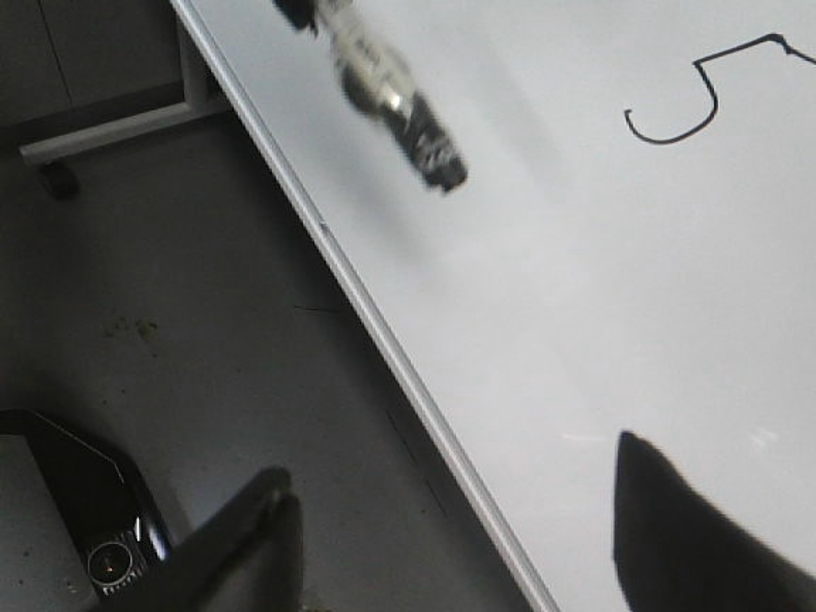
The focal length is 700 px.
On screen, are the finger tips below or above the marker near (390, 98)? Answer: below
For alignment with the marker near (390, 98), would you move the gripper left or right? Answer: left
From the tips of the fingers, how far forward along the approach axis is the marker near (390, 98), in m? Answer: 0.175
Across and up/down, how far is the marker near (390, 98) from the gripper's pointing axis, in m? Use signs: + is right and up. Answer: (-0.026, 0.058)
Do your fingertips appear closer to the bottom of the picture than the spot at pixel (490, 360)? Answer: yes
